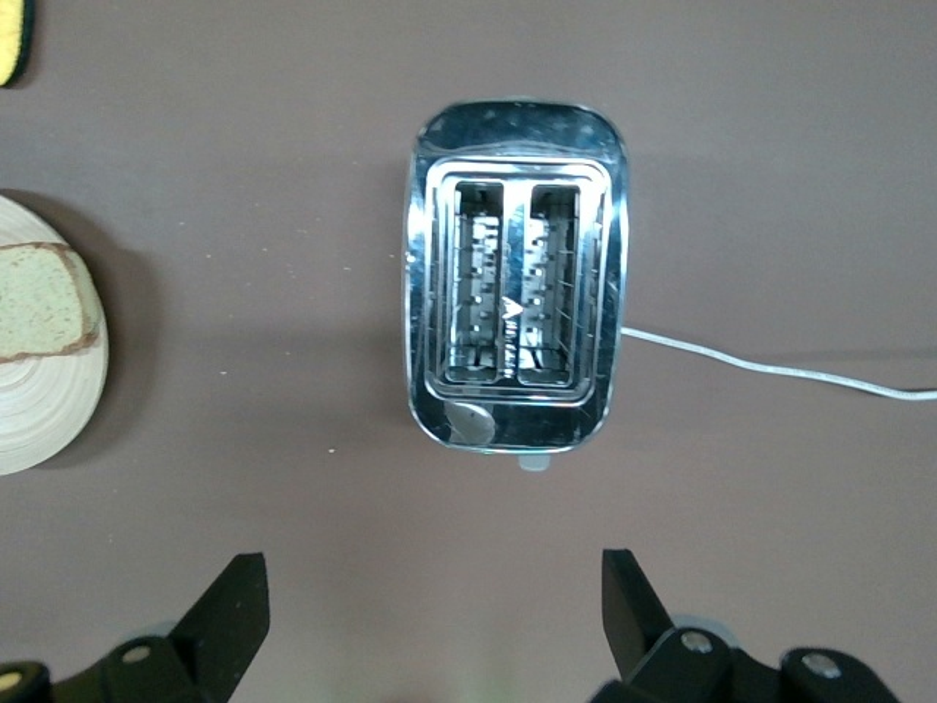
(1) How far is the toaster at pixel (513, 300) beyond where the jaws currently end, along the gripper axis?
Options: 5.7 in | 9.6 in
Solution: 9.6 in
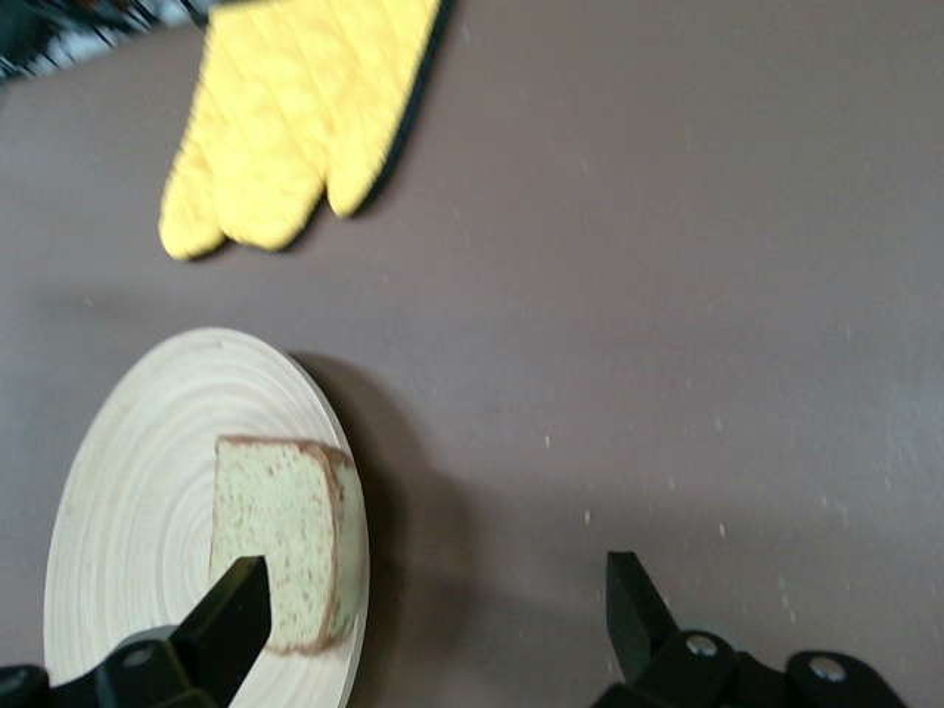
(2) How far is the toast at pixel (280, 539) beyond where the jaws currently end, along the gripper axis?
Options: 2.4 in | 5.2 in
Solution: 5.2 in
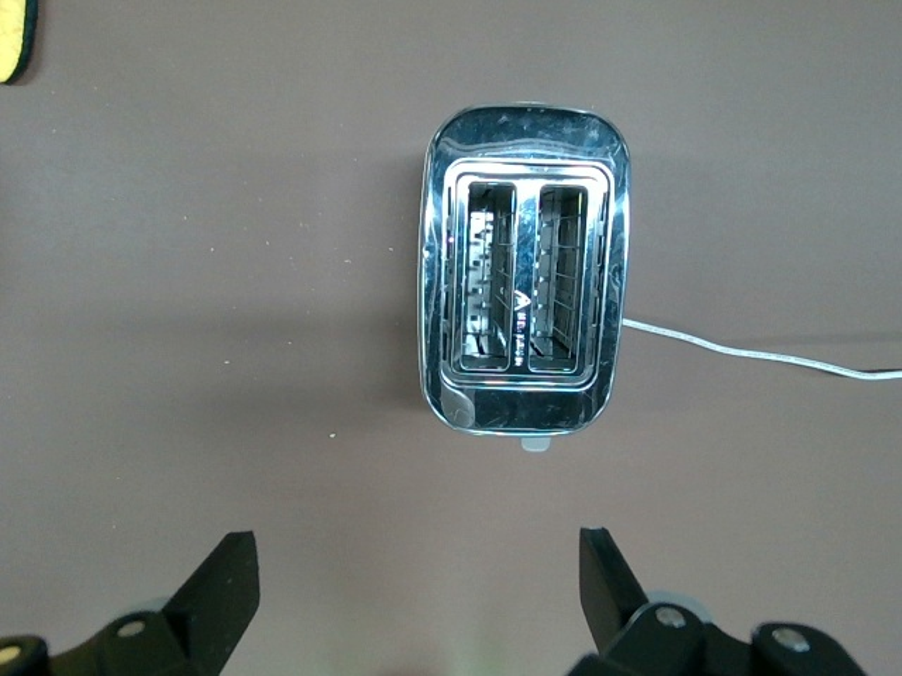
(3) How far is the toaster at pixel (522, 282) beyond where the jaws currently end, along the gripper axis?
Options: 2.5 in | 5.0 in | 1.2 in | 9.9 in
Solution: 9.9 in
